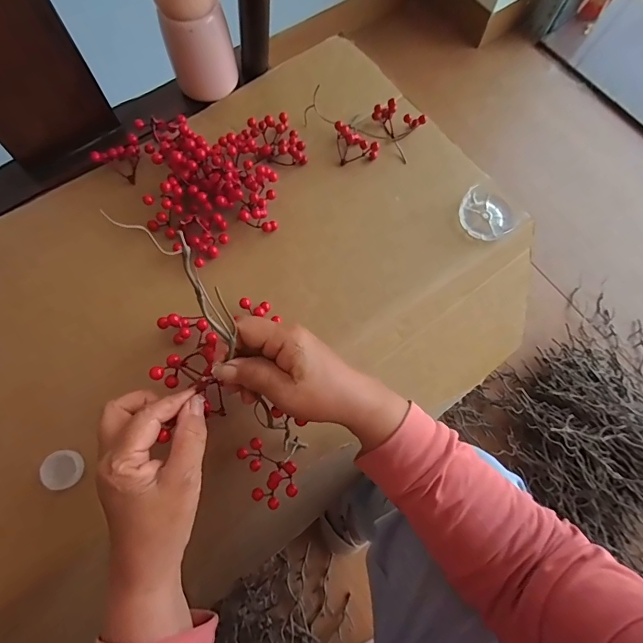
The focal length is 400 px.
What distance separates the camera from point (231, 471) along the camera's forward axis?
487 mm

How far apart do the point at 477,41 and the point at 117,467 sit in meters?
1.276

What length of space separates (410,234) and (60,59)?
41.1cm

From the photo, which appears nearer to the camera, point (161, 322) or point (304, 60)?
point (161, 322)

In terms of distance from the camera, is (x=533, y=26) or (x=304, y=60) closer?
(x=304, y=60)

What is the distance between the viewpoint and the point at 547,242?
2.973 ft

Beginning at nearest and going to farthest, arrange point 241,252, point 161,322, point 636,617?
point 636,617 < point 161,322 < point 241,252

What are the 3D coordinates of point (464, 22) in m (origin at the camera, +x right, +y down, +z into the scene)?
(0.378, -0.795, 1.055)

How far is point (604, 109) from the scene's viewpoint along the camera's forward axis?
3.401 feet

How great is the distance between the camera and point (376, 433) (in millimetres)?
298

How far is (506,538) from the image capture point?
11.42 inches

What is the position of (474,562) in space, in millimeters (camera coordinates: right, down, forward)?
(110, 174, 295)

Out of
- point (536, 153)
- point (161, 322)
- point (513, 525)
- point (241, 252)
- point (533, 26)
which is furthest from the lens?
point (533, 26)

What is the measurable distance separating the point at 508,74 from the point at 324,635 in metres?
1.270

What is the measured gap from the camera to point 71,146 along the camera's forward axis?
0.468 meters

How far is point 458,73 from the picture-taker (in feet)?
3.313

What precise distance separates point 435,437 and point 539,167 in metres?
0.864

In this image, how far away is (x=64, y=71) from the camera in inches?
16.40

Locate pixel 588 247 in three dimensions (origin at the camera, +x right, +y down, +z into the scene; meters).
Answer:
(0.606, -0.170, 0.917)

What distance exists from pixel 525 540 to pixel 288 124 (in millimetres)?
470

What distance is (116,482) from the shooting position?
0.830ft

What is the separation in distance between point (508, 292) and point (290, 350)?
35.0cm

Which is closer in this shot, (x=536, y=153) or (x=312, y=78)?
(x=312, y=78)
